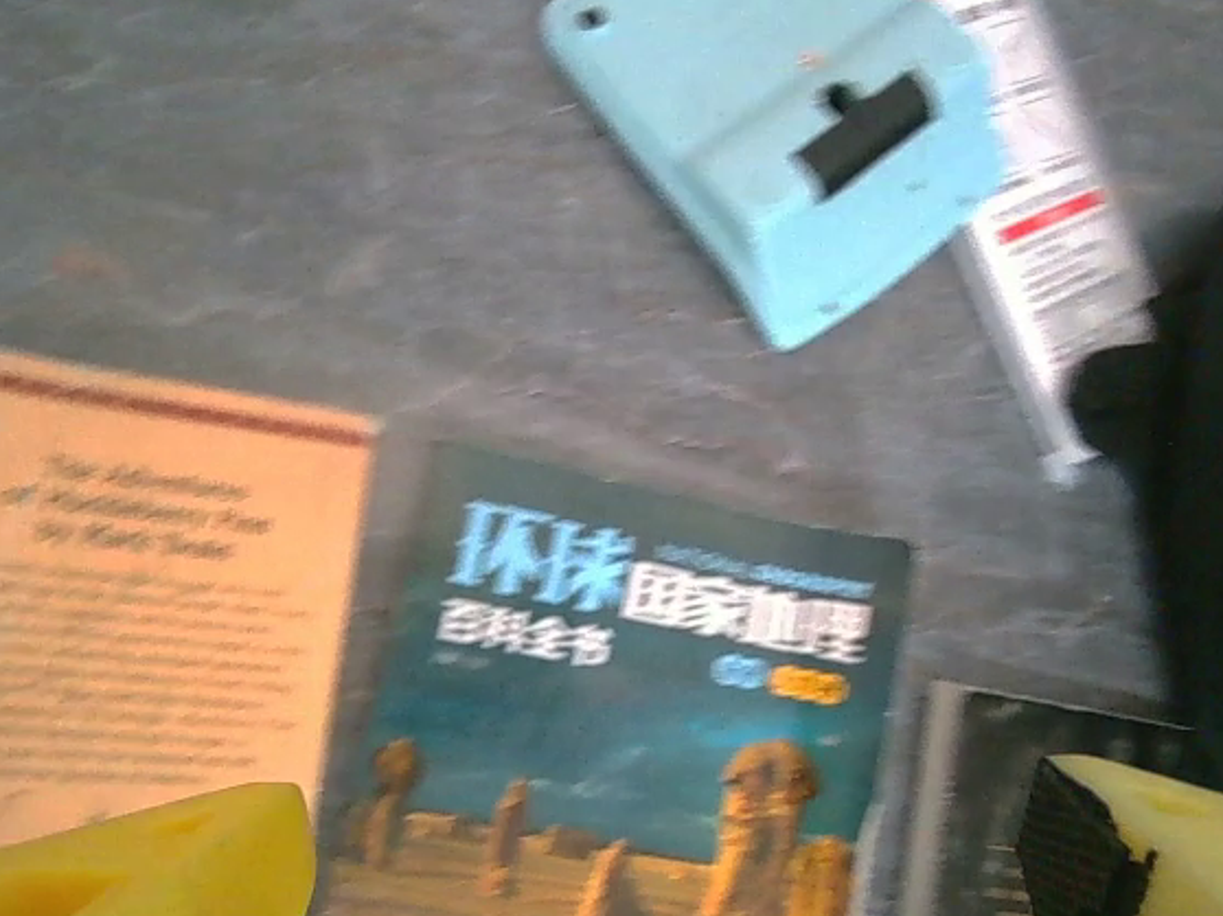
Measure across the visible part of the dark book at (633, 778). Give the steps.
Physical span ≈ 15.0 cm
Edges: (373, 722), (857, 826)
Span in pixels = √((857 - 373)² + (826 - 722)²) = 495 px
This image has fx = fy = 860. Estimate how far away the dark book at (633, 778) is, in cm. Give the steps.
Distance from the camera = focal length · physical span / span in pixels = 860 · 15.0 / 495 = 26.1 cm
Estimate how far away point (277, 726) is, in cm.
23.2
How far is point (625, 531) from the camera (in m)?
0.274
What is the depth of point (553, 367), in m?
0.282
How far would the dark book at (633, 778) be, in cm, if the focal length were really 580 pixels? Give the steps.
Distance from the camera = focal length · physical span / span in pixels = 580 · 15.0 / 495 = 17.6 cm
